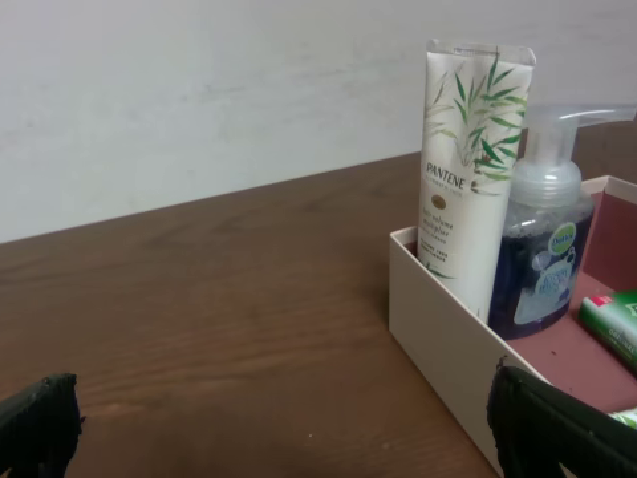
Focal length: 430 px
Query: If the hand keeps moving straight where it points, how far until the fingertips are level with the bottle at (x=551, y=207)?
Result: About 0.183m.
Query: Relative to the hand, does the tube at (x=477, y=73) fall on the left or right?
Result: The tube at (x=477, y=73)? right.
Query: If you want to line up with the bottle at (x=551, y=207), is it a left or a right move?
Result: Going by the photo, right.
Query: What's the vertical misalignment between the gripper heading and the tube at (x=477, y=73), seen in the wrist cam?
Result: Estimate: 0.052m up.
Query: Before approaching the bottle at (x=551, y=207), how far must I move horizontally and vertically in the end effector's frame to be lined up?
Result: Move the gripper 0.176m right and 0.029m down.
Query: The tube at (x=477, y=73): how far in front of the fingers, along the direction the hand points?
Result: 0.162m more.
